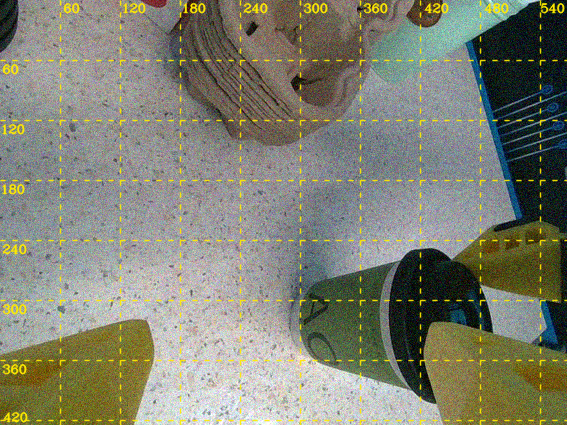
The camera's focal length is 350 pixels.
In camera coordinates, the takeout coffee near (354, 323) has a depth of 20.6 cm.
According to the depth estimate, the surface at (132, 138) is 22.6 cm from the camera.
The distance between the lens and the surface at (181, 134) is 24.9 cm.
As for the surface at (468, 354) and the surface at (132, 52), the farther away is the surface at (132, 52).
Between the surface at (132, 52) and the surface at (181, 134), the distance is 6.6 cm.
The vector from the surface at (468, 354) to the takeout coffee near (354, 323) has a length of 14.0 cm.
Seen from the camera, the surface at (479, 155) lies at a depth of 59.8 cm.
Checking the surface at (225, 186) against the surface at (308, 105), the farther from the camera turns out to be the surface at (225, 186).
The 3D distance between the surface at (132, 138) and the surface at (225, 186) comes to 7.2 cm.
